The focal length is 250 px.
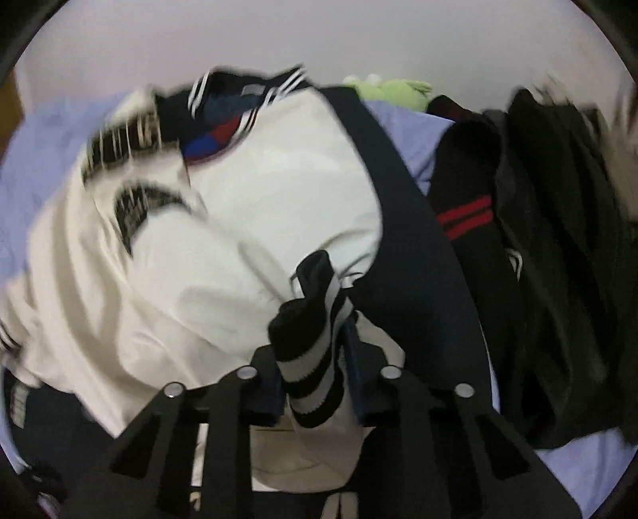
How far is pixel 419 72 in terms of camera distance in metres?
0.424

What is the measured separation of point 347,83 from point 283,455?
59.9 centimetres

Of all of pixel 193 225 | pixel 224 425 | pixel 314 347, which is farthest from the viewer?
pixel 193 225

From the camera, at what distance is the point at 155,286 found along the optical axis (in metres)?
0.126

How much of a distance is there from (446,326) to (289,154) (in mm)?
181

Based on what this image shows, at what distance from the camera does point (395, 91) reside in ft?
1.302

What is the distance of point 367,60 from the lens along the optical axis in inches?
16.85

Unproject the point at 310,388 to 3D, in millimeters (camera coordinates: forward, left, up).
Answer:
(79, 4, -43)

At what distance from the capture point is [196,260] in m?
0.128

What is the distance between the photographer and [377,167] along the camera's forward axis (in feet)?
0.687

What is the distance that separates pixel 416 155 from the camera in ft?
0.868

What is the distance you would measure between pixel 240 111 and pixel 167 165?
0.132 metres

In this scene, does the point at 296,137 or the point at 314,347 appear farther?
the point at 296,137

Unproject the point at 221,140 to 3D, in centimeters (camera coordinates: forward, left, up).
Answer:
(21.0, 10.2, 12.7)

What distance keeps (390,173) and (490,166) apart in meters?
0.168

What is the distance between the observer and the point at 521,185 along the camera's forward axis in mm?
242

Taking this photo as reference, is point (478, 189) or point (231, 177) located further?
point (478, 189)
